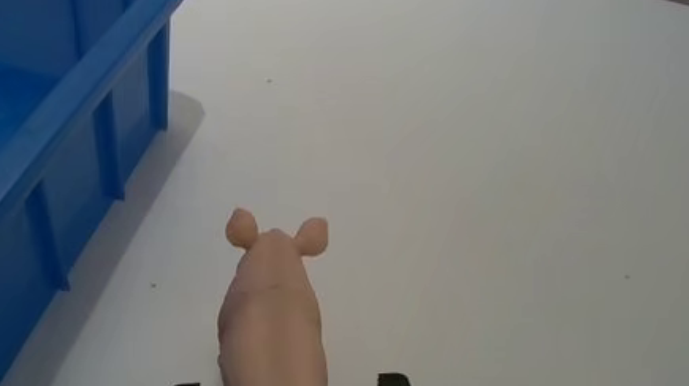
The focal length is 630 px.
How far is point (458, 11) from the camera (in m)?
0.39
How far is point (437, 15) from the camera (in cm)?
38.3
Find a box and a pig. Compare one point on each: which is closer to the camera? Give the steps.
Box: pixel (110, 100), depth ≈ 20.3 cm
Pig: pixel (273, 339), depth ≈ 15.8 cm
Comparison: 15.8 < 20.3
Closer: pig
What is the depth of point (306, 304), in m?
0.17
